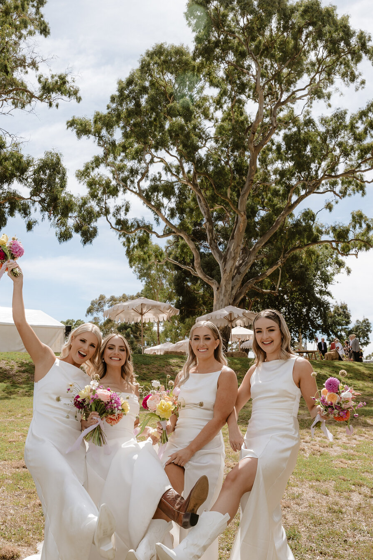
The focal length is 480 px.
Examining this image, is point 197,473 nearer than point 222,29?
Yes

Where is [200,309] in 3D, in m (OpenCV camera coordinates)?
(1.04, 2.14, 34.34)

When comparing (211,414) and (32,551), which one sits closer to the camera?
(211,414)

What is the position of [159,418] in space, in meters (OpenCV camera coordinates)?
(-0.22, 1.14, 3.91)

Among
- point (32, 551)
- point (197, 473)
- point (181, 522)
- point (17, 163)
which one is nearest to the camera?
point (181, 522)

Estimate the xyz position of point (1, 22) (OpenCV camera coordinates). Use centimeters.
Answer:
(-697, -966, 1869)

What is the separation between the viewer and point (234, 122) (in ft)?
72.6

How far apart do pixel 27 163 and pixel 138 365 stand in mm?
8686

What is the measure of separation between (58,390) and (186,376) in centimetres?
111

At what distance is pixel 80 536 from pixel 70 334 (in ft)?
5.55

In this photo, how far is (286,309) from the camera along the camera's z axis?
39207mm

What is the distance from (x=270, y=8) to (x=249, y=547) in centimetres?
2091

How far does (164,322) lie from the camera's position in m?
45.7

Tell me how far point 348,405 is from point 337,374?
51.8 feet

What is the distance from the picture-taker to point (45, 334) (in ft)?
82.6

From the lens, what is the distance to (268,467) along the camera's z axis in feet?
11.3

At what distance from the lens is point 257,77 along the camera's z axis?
21.4 metres

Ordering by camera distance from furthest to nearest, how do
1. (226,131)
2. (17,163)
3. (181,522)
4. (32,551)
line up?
(226,131) > (17,163) > (32,551) > (181,522)

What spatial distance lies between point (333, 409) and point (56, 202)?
54.3 ft

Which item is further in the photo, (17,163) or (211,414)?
(17,163)

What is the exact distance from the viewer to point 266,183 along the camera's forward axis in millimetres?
22707

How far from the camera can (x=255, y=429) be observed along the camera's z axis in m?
3.72

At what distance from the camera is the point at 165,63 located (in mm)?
21653
